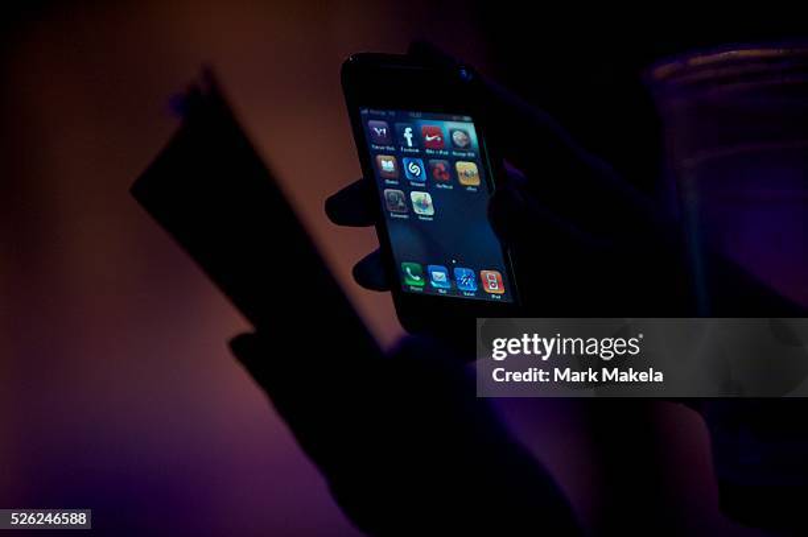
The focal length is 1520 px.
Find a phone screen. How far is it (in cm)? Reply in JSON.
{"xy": [437, 203], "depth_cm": 57.6}
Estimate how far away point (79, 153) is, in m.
0.663
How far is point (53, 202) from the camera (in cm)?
66.8
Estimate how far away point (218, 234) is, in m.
0.653
